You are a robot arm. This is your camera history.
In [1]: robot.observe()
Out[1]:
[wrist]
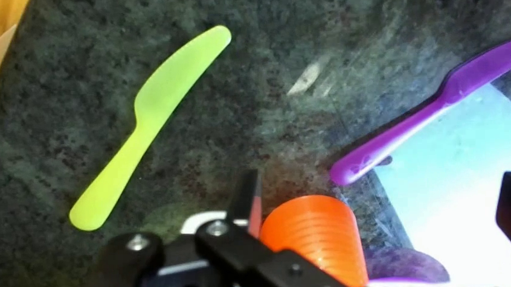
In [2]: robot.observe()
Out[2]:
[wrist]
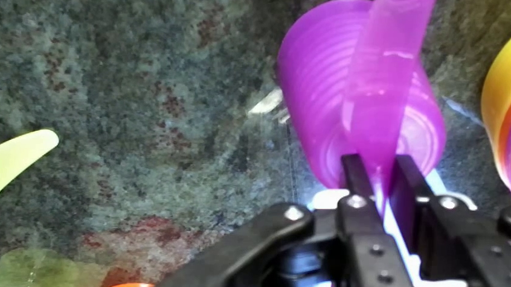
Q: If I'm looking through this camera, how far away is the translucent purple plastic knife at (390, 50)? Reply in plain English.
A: The translucent purple plastic knife at (390, 50) is at a depth of 0.14 m.
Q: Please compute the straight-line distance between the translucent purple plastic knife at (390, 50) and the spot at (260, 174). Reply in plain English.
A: The Euclidean distance from the translucent purple plastic knife at (390, 50) to the spot at (260, 174) measures 0.16 m.
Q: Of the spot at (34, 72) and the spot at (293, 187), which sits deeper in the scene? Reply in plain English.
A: When the spot at (34, 72) and the spot at (293, 187) are compared by camera distance, the farther is the spot at (293, 187).
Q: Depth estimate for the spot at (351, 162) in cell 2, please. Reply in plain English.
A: The distance between the camera and the spot at (351, 162) in cell 2 comes out to 0.16 m.
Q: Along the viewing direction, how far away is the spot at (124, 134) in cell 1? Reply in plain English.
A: The spot at (124, 134) in cell 1 lies at roughly 0.29 m from the camera.
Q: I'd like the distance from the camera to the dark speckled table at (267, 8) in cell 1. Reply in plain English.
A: Along the camera's viewing axis, the dark speckled table at (267, 8) in cell 1 is 0.25 m out.
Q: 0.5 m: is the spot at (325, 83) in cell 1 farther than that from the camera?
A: No.
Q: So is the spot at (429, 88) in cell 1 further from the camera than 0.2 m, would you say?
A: Yes.
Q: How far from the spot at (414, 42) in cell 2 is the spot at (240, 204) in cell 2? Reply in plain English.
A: distance from the spot at (240, 204) in cell 2 to the spot at (414, 42) in cell 2 is roughly 0.19 m
